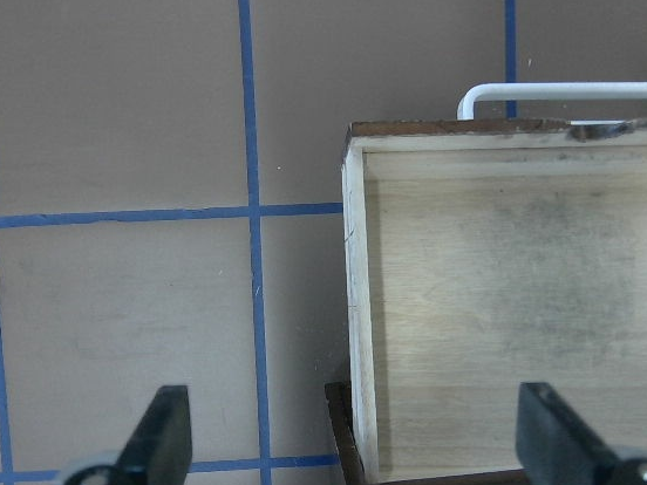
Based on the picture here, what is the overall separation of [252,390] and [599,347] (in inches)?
11.45

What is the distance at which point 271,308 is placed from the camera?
0.500 meters

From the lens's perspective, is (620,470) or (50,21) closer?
(620,470)

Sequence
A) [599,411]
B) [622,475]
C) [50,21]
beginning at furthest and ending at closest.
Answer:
[50,21], [599,411], [622,475]

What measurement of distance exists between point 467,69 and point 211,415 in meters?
0.393

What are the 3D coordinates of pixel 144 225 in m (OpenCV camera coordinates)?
(-0.161, -0.015, 0.492)

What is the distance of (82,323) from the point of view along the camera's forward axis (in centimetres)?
49.1

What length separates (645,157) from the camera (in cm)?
38.6

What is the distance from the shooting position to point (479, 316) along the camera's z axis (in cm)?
39.2

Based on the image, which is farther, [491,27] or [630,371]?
[491,27]

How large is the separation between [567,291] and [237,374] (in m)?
0.288

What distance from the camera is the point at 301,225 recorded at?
0.499 metres

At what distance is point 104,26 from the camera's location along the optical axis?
1.588ft

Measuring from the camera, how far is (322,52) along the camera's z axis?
495 millimetres

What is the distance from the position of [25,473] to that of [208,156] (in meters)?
0.337

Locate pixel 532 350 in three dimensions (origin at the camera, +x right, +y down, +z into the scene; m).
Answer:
(0.149, 0.077, 0.391)

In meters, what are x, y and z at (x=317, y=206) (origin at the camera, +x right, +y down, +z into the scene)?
(-0.006, -0.032, 0.499)

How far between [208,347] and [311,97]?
0.245 meters

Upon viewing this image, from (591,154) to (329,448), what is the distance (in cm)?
33.3

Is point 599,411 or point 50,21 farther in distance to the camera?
point 50,21

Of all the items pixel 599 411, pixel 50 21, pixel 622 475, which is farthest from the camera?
pixel 50 21

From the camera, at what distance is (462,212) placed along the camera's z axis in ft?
1.326

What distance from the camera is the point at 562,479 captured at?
0.379 ft
